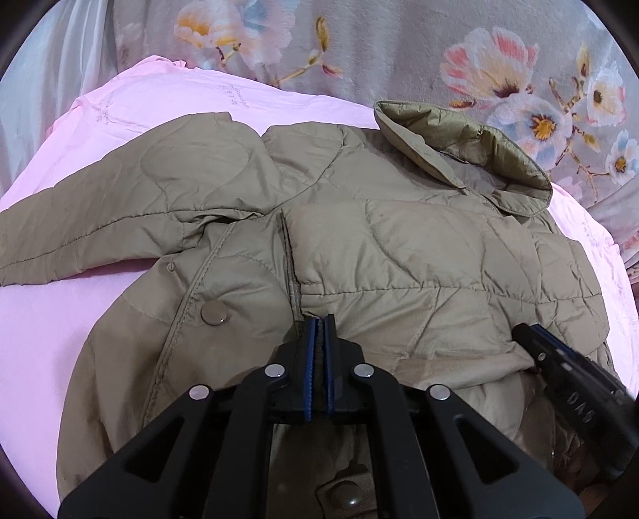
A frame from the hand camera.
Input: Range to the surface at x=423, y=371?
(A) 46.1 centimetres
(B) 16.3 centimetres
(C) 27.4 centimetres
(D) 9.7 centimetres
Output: D
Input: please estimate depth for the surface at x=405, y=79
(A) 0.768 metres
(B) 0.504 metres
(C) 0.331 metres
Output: C
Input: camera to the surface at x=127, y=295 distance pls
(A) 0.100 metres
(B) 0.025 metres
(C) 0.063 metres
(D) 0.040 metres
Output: A
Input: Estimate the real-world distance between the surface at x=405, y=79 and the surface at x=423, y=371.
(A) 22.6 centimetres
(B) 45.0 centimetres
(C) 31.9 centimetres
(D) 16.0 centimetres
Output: B
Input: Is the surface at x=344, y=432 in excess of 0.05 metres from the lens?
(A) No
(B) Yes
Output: B
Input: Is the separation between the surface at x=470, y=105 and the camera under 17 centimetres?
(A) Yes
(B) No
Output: B
